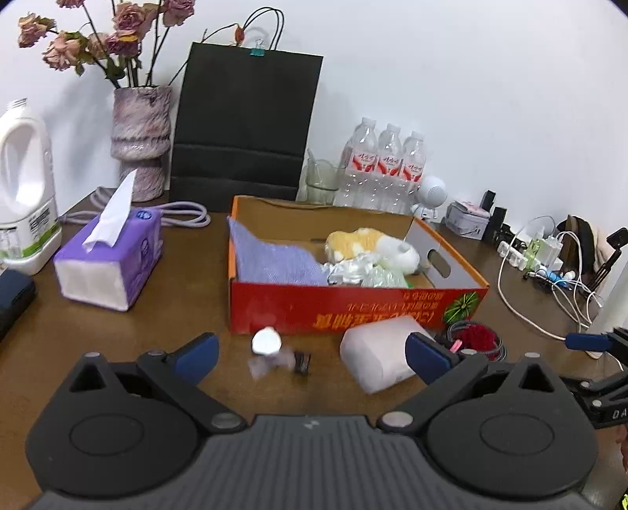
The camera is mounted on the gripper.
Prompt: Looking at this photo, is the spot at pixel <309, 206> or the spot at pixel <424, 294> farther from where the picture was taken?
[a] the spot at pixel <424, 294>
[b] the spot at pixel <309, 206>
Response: [b] the spot at pixel <309, 206>

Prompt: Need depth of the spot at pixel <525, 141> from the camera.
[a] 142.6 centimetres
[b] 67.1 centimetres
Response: [b] 67.1 centimetres

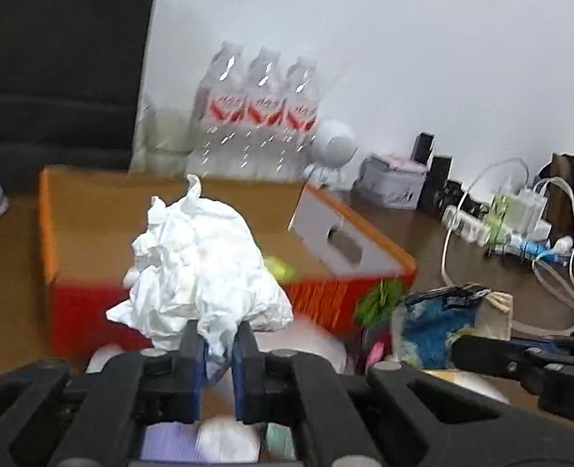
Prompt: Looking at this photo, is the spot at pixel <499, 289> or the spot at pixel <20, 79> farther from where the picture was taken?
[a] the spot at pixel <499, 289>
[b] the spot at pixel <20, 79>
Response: [a] the spot at pixel <499, 289>

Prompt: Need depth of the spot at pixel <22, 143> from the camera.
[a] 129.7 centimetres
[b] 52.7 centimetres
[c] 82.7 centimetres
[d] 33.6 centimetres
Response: [b] 52.7 centimetres

